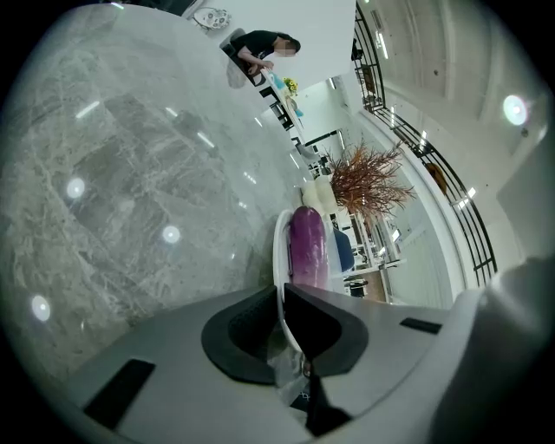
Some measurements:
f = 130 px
Question: If I'm looking through this camera, how far away is point (165,152)?
A: 7.1 cm
B: 3.4 cm
C: 4.9 cm
D: 2.4 cm
Answer: A

Question: What's the length of the vector from point (312,168) to the eggplant at (308,246)?
A: 788.1 cm
B: 466.6 cm
C: 163.6 cm
D: 276.3 cm
Answer: A

Question: how far is point (189,239) from point (165,152) in real life
A: 6.7 cm
B: 10.9 cm
C: 17.7 cm
D: 4.1 cm
Answer: A

Question: The eggplant at (308,246) — depth?
A: 14.1 cm
B: 24.8 cm
Answer: A

Question: How far from the camera would you say point (350,126) is?
A: 263.2 cm
B: 157.5 cm
C: 440.0 cm
Answer: C

Question: How far would I have to move to get from point (316,197) to point (368,270) in a straight line?
A: 232.9 cm
B: 53.2 cm
C: 111.3 cm
Answer: A

Question: Pick the farther one: point (316,197) or point (189,239).
A: point (316,197)
B: point (189,239)
Answer: A

Question: From where this photo was taken, how far away is point (290,154)?
A: 8.2 cm
B: 17.9 cm
C: 3.8 cm
D: 38.7 cm
Answer: D

